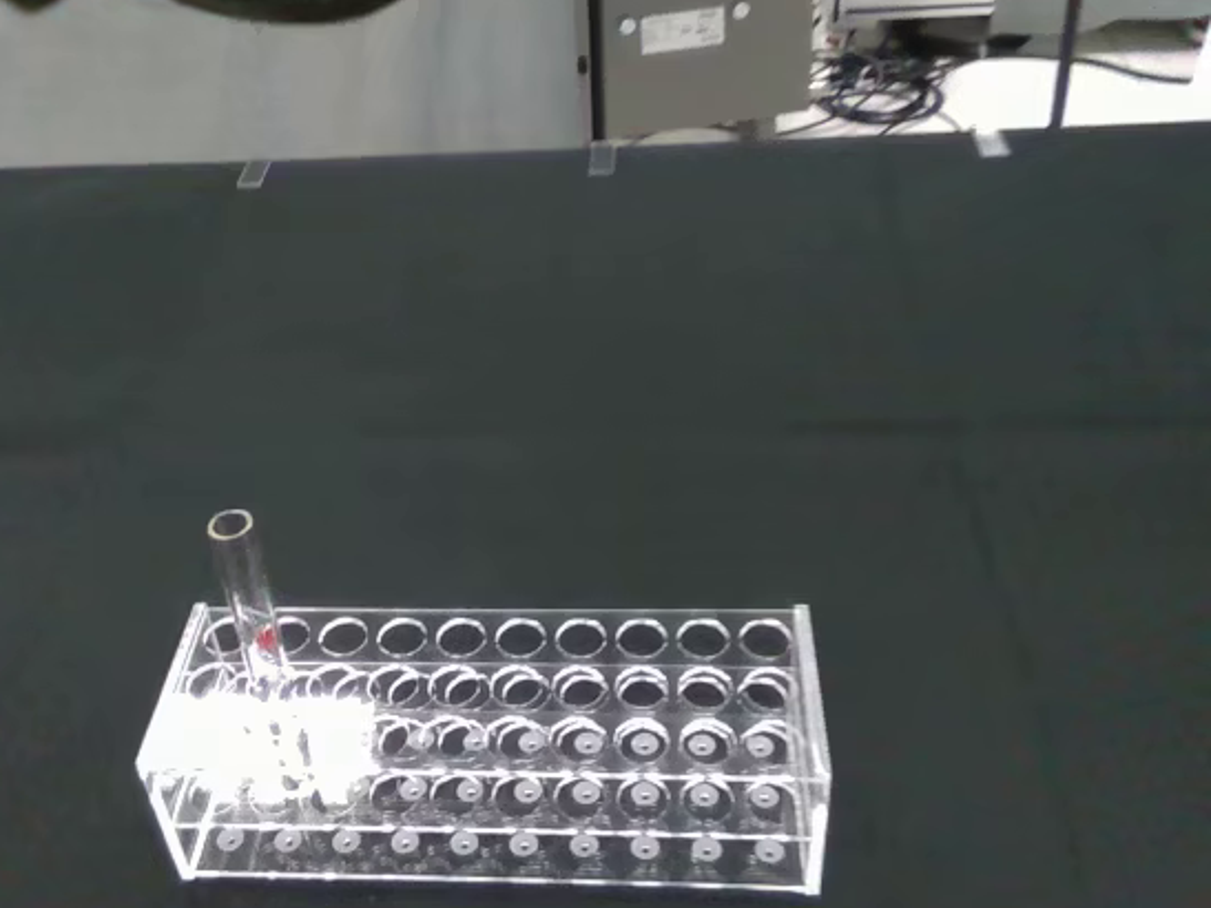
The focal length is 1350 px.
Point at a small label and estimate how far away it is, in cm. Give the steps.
Pixel: (691, 29)
Opposite edges: (641, 36), (724, 25)
Size in pixels = sqrt((724 - 641)^2 + (36 - 25)^2) = 84 px
Real size ≈ 12.8 cm
Depth = focal length * real size / size in pixels = 1350 * 12.8 / 84 = 205.7 cm
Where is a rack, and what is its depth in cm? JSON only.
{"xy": [499, 747], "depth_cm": 53.1}
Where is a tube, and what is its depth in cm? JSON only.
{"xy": [237, 583], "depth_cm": 49.2}
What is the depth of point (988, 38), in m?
2.541
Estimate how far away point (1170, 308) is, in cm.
78.6
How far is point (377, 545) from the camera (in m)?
0.683
